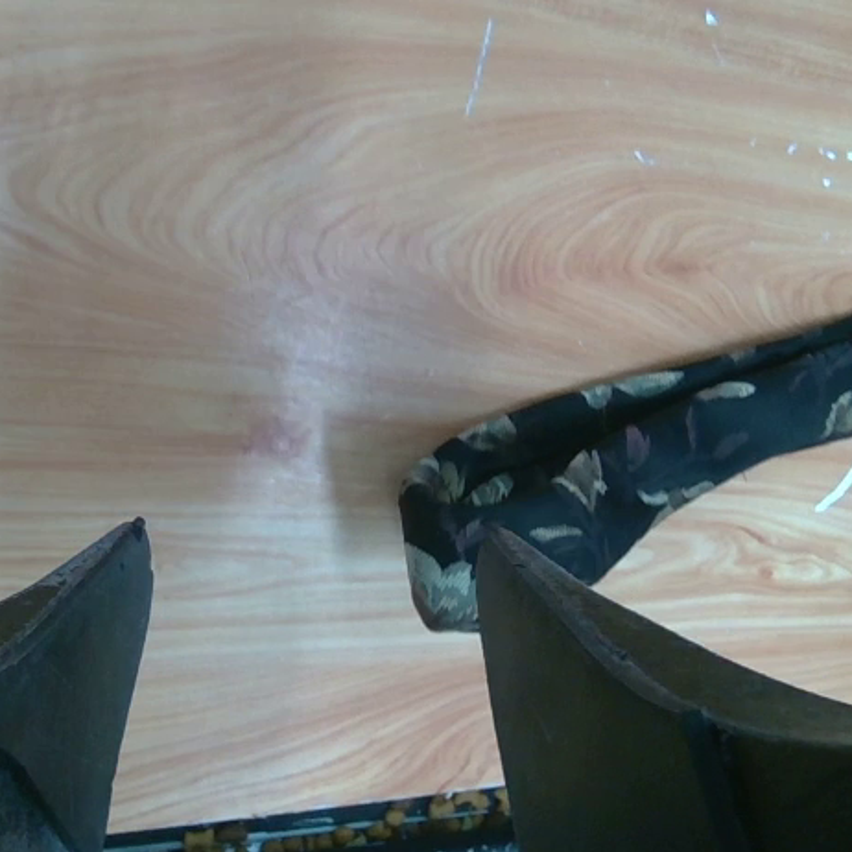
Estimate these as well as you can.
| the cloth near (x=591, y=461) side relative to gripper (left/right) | right |
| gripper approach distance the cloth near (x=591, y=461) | 52 mm |
